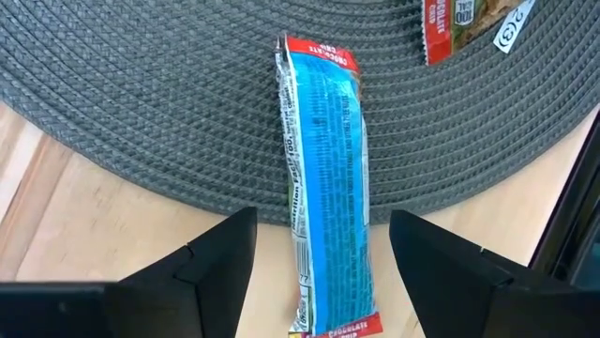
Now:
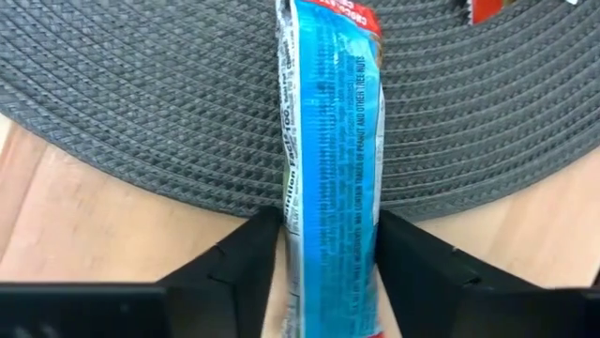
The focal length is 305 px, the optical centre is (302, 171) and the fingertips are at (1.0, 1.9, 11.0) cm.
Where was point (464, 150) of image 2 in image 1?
[421, 166]
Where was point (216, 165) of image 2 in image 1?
[217, 174]
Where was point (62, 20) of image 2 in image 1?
[92, 50]
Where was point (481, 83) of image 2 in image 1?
[435, 112]
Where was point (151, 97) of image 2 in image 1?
[164, 116]
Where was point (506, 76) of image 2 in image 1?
[455, 107]
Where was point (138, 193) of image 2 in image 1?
[149, 196]
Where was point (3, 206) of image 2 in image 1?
[32, 204]
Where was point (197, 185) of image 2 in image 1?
[201, 190]
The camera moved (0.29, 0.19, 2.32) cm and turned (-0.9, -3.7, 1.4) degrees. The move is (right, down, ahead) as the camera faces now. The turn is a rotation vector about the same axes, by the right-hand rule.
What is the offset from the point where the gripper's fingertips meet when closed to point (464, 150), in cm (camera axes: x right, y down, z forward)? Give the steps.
Same point in image 1: (421, 166)
Lens distortion: small
Corrected for the turn = (421, 166) rotated by (0.9, 3.7, -1.4) degrees = (444, 158)
Shift in x = 444 - 464 = -20 px
Pixels from centre = 444 - 302 = 142 px
Depth = (focal length * move right - pixels from centre * move ahead) / shift = (305 * 0.29 - 142 * 2.32) / (-20) = (88.45 - 329.44) / (-20) = -240.99 / (-20) = 12.0 cm
Right of the camera = (x - centre x) * depth / focal length = (464 - 302) * 12.0 / 305 = 6.4 cm
Down from the camera = (y - centre y) * depth / focal length = (150 - 171) * 12.0 / 305 = -0.8 cm
From the fingertips = (right, down, depth) - fingertips = (6.4, -0.8, 12.0) - (1.0, 1.9, 11.0) = (5.4, -2.7, 1.0) cm
Would the fingertips close on that exact spot? no
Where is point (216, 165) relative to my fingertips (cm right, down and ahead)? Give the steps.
Same point in image 1: (217, 174)
Lens distortion: small
Corrected for the turn = (217, 174) rotated by (0.9, 3.7, -1.4) degrees = (238, 171)
Shift in x = 238 - 216 = 22 px
Pixels from centre = 238 - 302 = -64 px
Depth = (focal length * move right - pixels from centre * move ahead) / shift = (305 * 0.29 - (-64) * 2.32) / 22 = (88.45 - (-148.48)) / 22 = 236.93 / 22 = 10.8 cm
Right of the camera = (x - centre x) * depth / focal length = (216 - 302) * 10.8 / 305 = -3.0 cm
Down from the camera = (y - centre y) * depth / focal length = (165 - 171) * 10.8 / 305 = -0.2 cm
From the fingertips = (right, down, depth) - fingertips = (-3.0, -0.2, 10.8) - (1.0, 1.9, 11.0) = (-4.0, -2.1, -0.2) cm
Would the fingertips close on that exact spot? no
